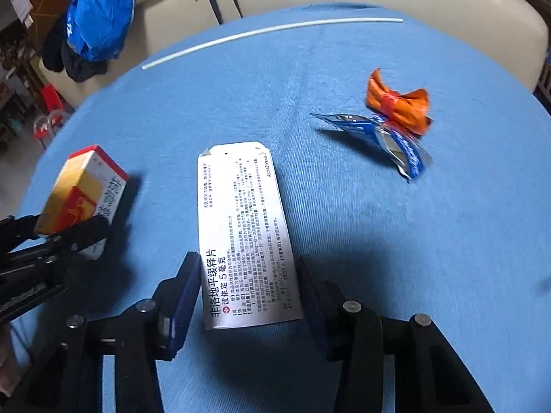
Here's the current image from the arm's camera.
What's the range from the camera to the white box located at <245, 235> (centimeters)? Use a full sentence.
From the lens, the white box located at <245, 235> is about 12.0 centimeters away.
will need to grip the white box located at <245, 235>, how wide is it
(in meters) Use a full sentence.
To fit around the white box located at <245, 235>, the fingers should spread 0.044 meters.
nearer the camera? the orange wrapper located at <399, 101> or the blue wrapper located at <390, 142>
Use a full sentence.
Of the orange wrapper located at <399, 101> and the blue wrapper located at <390, 142>, the one in front from the camera's view is the blue wrapper.
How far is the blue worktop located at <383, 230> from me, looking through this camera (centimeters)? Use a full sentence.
Seen from the camera, the blue worktop located at <383, 230> lies at a depth of 14.2 centimeters.
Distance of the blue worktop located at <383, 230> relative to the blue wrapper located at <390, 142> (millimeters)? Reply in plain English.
Straight-line distance, the blue wrapper located at <390, 142> to the blue worktop located at <383, 230>: 59 millimeters.
